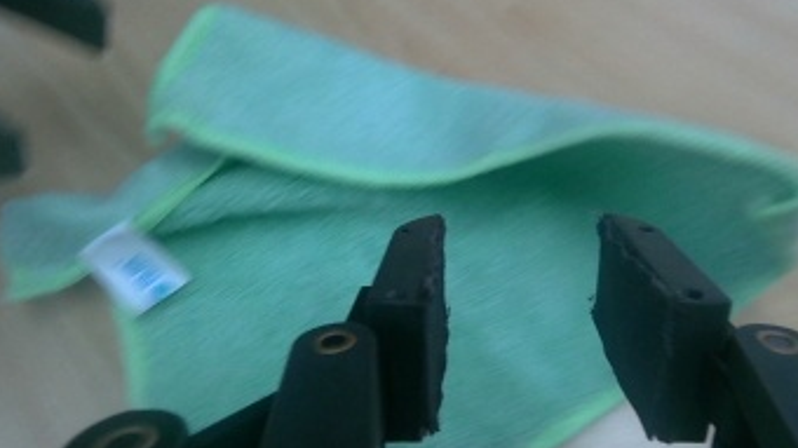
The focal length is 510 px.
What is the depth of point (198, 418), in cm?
17.0
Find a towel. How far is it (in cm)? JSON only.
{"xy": [339, 144], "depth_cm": 19.3}
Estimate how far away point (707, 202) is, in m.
0.18
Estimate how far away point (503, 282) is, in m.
0.18
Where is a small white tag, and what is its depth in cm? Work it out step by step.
Position in the image: (137, 273)
Endpoints: (107, 293), (156, 245)
Apparent size = sqrt((156 - 107)^2 + (293 - 245)^2) = 69 px
Actual size ≈ 2.4 cm
Distance from the camera = focal length * actual size / apparent size = 510 * 2.4 / 69 = 17.7 cm
